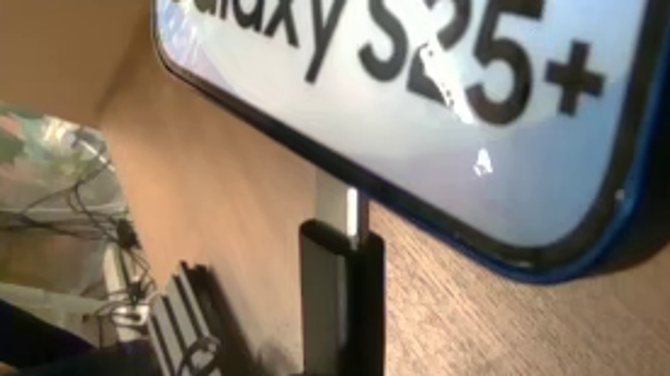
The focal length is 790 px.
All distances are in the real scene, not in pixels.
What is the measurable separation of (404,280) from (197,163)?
0.922 feet

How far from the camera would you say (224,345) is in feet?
1.729

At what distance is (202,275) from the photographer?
1.968 feet

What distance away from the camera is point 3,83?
0.814 m

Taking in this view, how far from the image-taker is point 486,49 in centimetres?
5.1

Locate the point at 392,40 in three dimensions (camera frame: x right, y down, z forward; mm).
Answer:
(4, -11, 59)

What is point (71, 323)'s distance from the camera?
2.390 meters

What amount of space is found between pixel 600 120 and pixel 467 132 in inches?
0.42

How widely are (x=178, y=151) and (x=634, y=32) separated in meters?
0.672

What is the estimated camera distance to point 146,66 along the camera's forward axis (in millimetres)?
800

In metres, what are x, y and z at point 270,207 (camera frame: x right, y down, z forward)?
(-0.044, 0.012, 0.556)

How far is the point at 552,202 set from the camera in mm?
47

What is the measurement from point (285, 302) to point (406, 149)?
46.4cm

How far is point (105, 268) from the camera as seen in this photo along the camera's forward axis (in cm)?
246.4

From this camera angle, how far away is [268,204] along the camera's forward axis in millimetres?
560

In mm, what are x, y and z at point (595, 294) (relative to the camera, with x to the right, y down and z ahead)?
(113, 46, 341)
